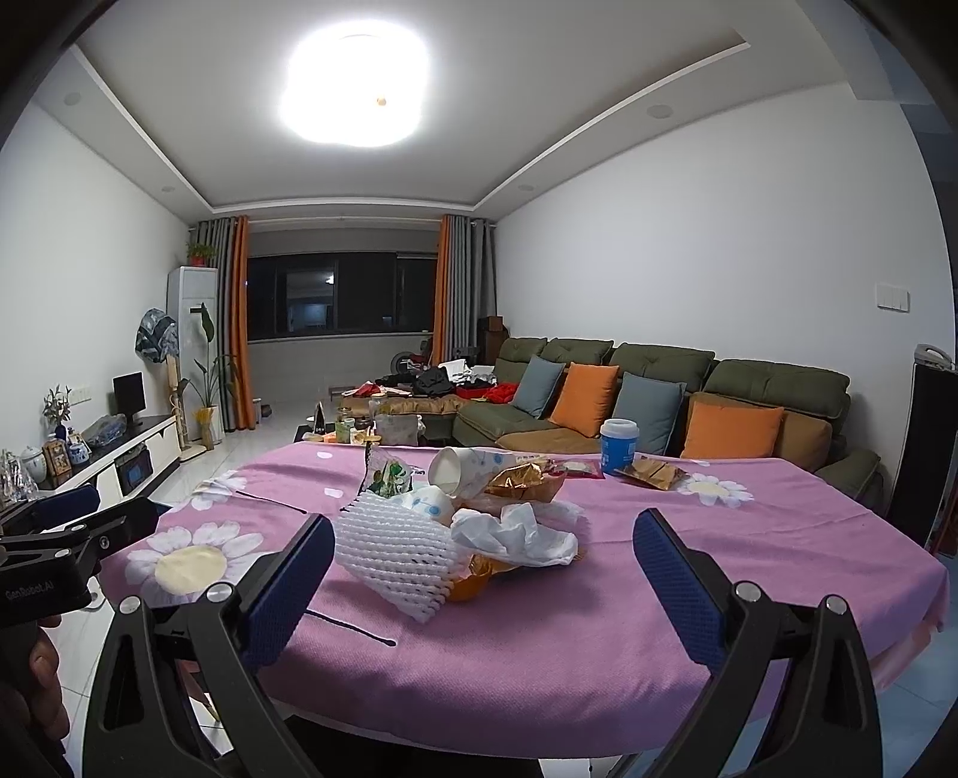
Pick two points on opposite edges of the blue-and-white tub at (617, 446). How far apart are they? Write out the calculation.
Real size: about 8.1 cm
Edge pixels: (619, 418), (619, 472)
Apparent size = 472 - 418 = 54 px
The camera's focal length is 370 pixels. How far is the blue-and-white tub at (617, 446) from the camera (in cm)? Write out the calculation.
Depth = focal length * real size / apparent size = 370 * 8.1 / 54 = 55.5 cm
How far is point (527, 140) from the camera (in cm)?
222.2
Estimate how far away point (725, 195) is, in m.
1.40
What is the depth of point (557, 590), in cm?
27.3
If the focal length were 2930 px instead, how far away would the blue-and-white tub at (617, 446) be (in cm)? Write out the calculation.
Depth = focal length * real size / apparent size = 2930 * 8.1 / 54 = 439.5 cm
